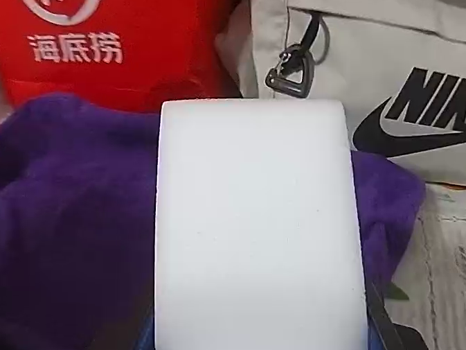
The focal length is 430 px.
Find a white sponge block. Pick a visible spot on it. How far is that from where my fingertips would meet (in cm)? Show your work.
Where the fingertips would meet: pixel (262, 297), depth ~ 12.9 cm
White sponge block: pixel (259, 290), depth ~ 9.6 cm
Ahead = object depth - fingertip depth = 9.6 - 12.9 = -3.3 cm
Right of the fingertips ~ -0.1 cm
Down from the fingertips ~ -1.1 cm
Total distance = sqrt(ahead**2 + right**2 + down**2) = sqrt((-3.3)**2 + (-0.1)**2 + (-1.1)**2) = 3.5 cm
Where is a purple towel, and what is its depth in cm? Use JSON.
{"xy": [32, 250], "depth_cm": 28.3}
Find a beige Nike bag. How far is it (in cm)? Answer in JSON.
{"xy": [463, 62], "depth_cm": 28.1}
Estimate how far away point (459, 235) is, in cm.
30.6
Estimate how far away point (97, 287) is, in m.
0.267
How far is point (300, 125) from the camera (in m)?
0.112
